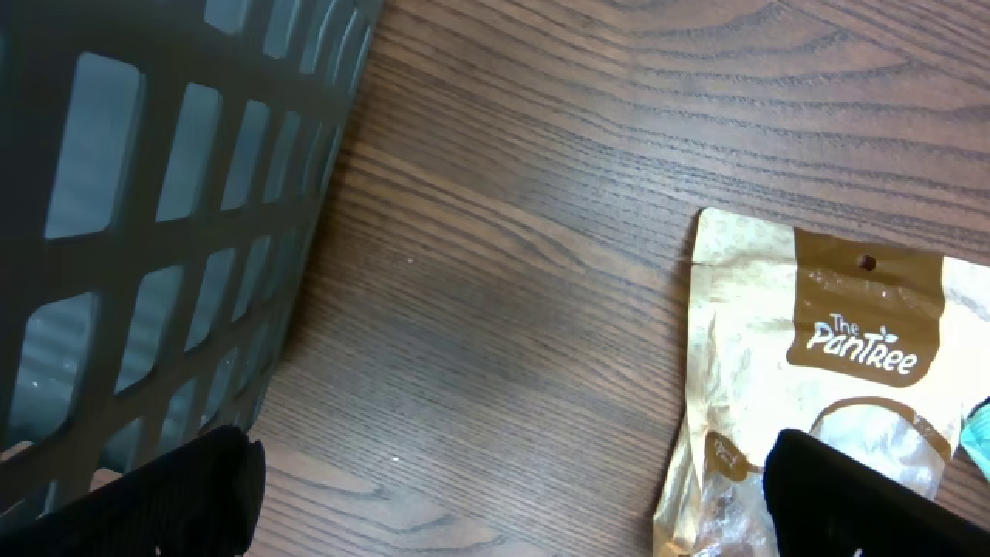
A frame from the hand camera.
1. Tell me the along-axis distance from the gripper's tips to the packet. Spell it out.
Twelve centimetres.
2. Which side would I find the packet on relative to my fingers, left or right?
Right.
